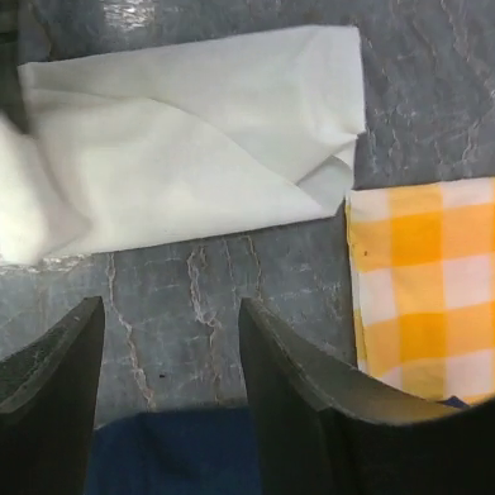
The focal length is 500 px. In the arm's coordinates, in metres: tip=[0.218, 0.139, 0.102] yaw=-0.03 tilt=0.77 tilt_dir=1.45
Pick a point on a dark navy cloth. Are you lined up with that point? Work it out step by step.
Dark navy cloth: pixel (172, 476)
Where the gripper would land if lowered straight down: (156, 270)
Offset right in the image: about 0.006 m
Offset up in the image: about -0.099 m
Image right, in the arm's axes = (cos(yaw), sin(yaw)) = (cos(-0.03), sin(-0.03)) = (1.000, -0.030)
Image up, in the arm's axes = (-sin(yaw), cos(yaw)) = (0.030, 1.000)
Move = offset right * image right + offset up * image up = 0.006 * (1.000, -0.030) + (-0.099) * (0.030, 1.000) = (0.003, -0.099) m
Target = tip + move = (0.218, 0.139) + (0.003, -0.099) = (0.221, 0.040) m
Length of the move = sqrt(0.003^2 + (-0.099)^2) = 0.099 m
Lined up (within 0.02 m)? 0.099 >= 0.02, so no
